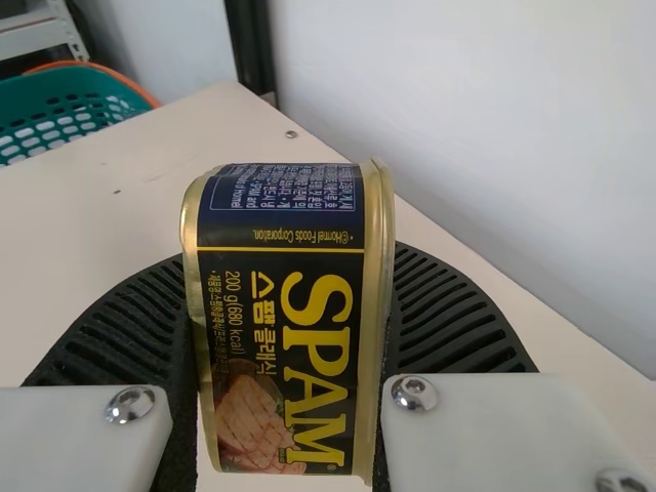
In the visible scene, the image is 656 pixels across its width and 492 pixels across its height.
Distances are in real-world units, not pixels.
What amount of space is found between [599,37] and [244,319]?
286mm

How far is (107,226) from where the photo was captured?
0.399 meters

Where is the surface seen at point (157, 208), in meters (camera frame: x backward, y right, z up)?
(-0.413, -0.177, 0.038)

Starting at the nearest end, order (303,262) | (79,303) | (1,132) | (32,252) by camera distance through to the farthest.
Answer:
(303,262), (79,303), (32,252), (1,132)

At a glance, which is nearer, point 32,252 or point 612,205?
point 612,205

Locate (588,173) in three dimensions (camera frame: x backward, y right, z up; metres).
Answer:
(-0.295, 0.192, 0.053)

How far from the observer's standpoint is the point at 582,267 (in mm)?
334

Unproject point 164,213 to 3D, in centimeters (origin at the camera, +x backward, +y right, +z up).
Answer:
(-40.7, -16.7, 3.2)

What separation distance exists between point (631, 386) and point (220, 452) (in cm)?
31.0

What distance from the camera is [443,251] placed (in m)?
0.369

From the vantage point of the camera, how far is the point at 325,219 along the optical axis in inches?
3.36

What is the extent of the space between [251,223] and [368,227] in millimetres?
25

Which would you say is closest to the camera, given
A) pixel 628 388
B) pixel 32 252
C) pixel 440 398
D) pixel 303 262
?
pixel 440 398

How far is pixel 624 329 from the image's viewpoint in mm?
327

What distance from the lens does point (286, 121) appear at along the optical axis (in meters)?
0.503

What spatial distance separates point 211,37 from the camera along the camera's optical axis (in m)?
0.588

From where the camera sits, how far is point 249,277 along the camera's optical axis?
87 mm

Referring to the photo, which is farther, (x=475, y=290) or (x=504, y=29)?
(x=504, y=29)

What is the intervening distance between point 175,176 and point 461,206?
307 millimetres

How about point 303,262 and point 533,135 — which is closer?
point 303,262

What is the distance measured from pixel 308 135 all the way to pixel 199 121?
5.62 inches

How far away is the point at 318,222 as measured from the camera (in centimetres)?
8.5

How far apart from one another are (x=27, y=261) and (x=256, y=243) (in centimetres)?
39.6
